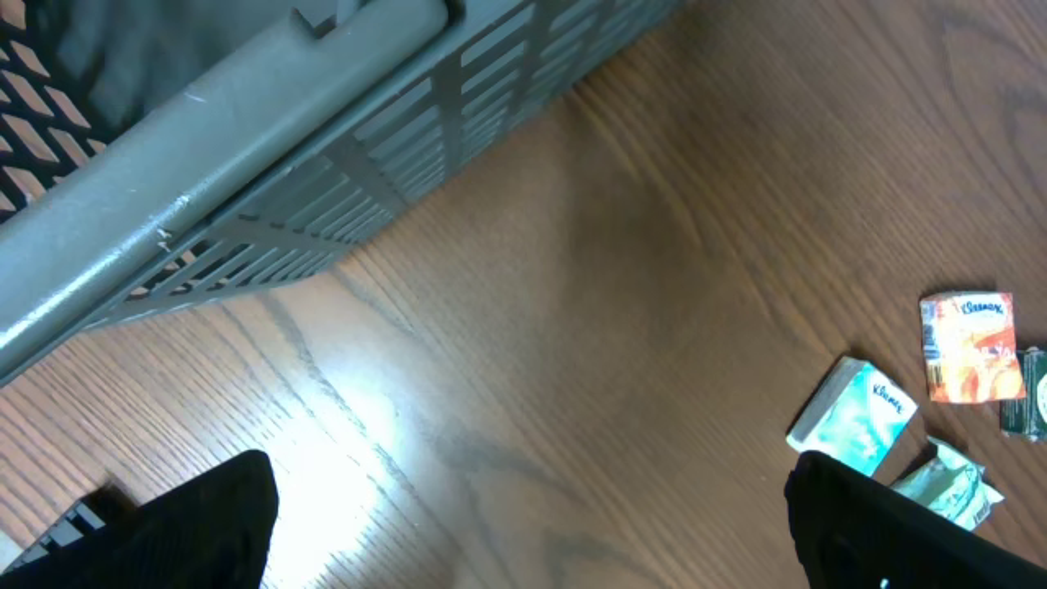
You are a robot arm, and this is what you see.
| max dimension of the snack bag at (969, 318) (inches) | 2.9 |
